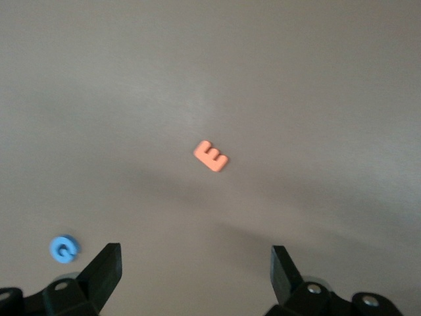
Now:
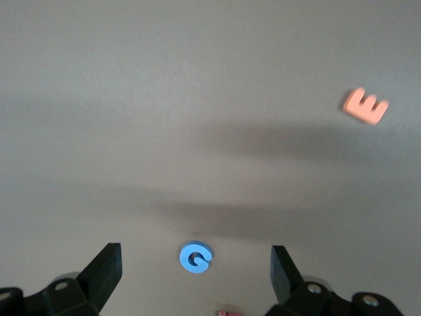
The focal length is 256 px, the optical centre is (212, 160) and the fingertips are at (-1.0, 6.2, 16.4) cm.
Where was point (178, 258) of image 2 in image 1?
[48, 248]
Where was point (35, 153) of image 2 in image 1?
out of view
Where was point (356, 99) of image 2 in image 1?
[203, 148]
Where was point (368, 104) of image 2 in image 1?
[211, 154]
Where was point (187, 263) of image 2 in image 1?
[54, 253]
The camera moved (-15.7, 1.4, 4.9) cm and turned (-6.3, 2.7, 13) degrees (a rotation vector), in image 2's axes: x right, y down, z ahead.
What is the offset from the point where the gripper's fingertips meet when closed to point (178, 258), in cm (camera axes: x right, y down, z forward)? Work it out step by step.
Same point in image 1: (48, 248)
Lens distortion: small
Without the rotation = (48, 248) rotated by (6.3, -2.7, -13) degrees = (58, 255)
Parallax in x = 58 - 178 = -120 px
Pixels from centre = 58 - 212 = -154 px
Depth = (focal length × move right - pixels from centre × move ahead) / parallax = (256 × (-15.7) - (-154) × 4.9) / (-120) = (-4019.2 - (-754.6)) / (-120) = -3264.6 / (-120) = 27.2 cm
Right of the camera = (x - centre x) × depth / focal length = (178 - 212) × 27.2 / 256 = -3.6 cm
Down from the camera = (y - centre y) × depth / focal length = (258 - 160) × 27.2 / 256 = 10.4 cm
Offset = (right, down, depth) - fingertips = (-3.6, 10.4, 27.2) - (-1.0, 6.2, 16.4) = (-2.6, 4.2, 10.8) cm
If I closed now, would that point be between the fingertips? no
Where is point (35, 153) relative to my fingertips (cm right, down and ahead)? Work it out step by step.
Same point in image 1: out of view, so can't triangulate
Depth ≈ 26.0 cm
Right of the camera ≈ -18.3 cm
Down from the camera ≈ -0.8 cm
Offset = (right, down, depth) - fingertips = (-18.3, -0.8, 26.0) - (-1.0, 6.2, 16.4) = (-17.3, -7.0, 9.6) cm
If I closed now, would that point be between the fingertips? no
